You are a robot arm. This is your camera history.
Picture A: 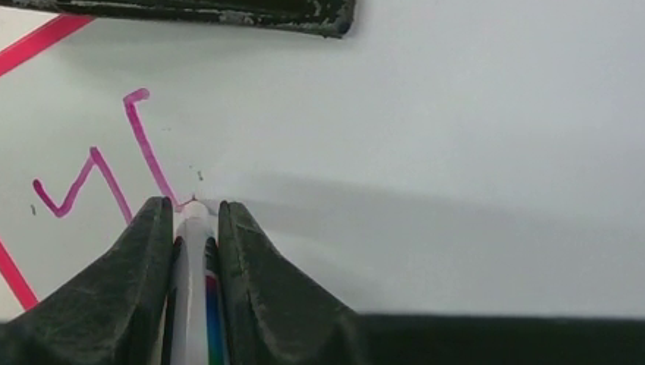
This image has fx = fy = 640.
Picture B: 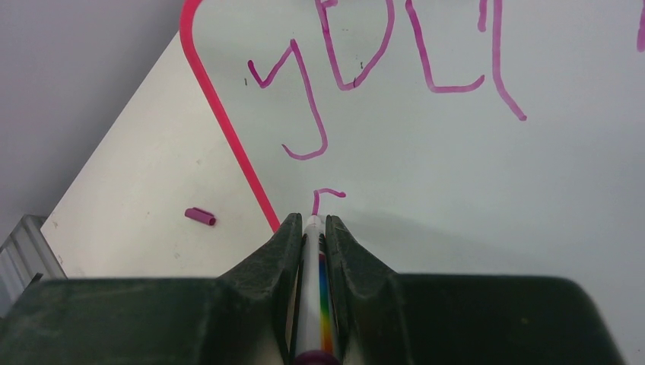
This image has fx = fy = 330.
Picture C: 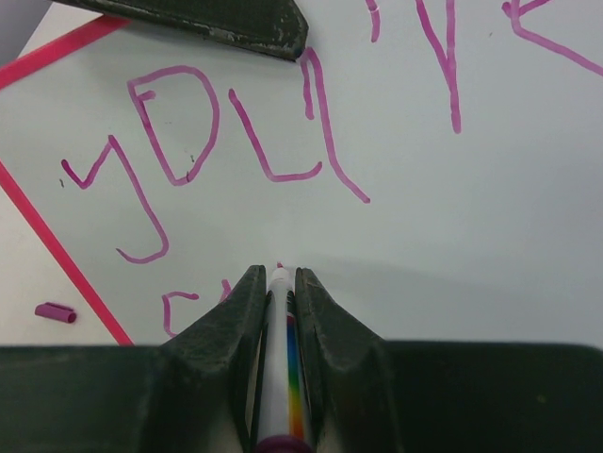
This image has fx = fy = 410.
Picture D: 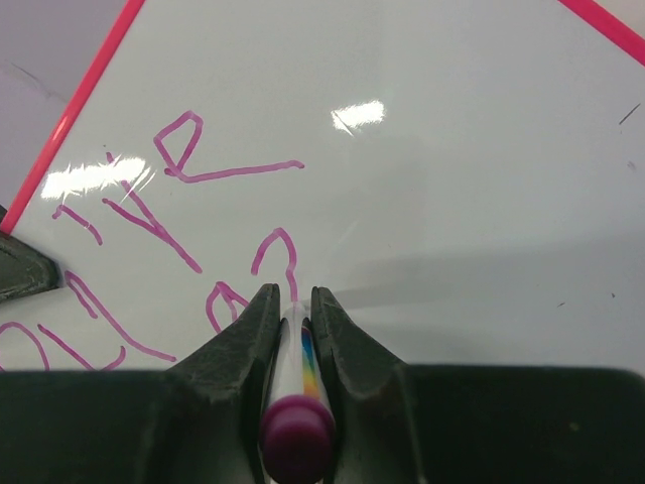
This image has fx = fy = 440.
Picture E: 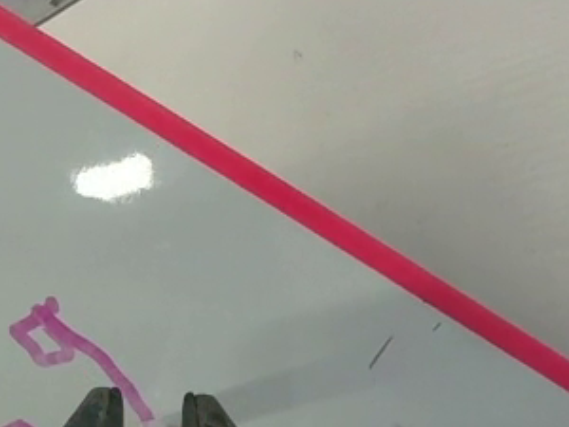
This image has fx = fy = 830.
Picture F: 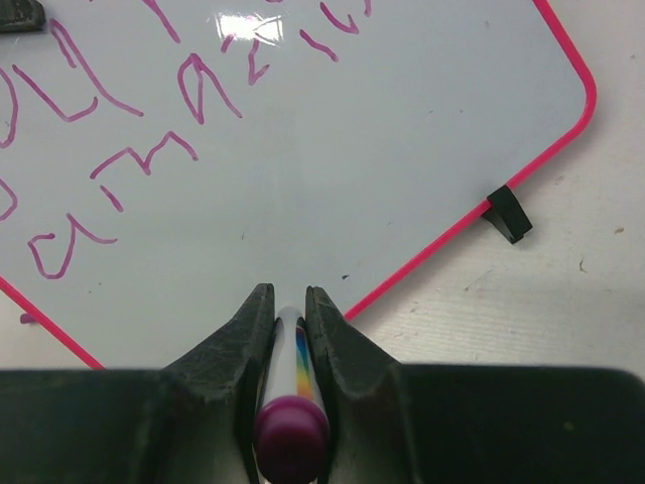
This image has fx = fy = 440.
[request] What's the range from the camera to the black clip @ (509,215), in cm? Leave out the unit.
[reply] 26.4
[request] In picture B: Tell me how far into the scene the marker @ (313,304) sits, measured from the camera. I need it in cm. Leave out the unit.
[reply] 8.7
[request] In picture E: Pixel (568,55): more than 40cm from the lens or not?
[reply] No
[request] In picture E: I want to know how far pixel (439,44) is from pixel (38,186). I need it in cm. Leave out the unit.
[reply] 18.1
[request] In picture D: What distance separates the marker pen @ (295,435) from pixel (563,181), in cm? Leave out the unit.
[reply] 14.4
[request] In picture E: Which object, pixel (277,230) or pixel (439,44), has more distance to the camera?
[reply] pixel (439,44)
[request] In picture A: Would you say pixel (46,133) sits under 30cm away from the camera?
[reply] Yes
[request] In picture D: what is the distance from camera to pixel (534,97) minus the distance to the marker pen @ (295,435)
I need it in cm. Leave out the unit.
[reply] 9.8
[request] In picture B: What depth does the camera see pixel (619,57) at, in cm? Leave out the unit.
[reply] 12.4
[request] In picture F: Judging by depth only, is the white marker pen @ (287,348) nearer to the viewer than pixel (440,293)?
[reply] Yes
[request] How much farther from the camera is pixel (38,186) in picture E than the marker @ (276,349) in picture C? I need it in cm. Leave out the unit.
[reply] 6.5
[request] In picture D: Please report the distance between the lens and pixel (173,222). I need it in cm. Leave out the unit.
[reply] 18.3
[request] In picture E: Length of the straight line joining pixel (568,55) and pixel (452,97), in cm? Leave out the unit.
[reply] 3.7
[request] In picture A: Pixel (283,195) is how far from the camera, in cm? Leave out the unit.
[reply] 17.4
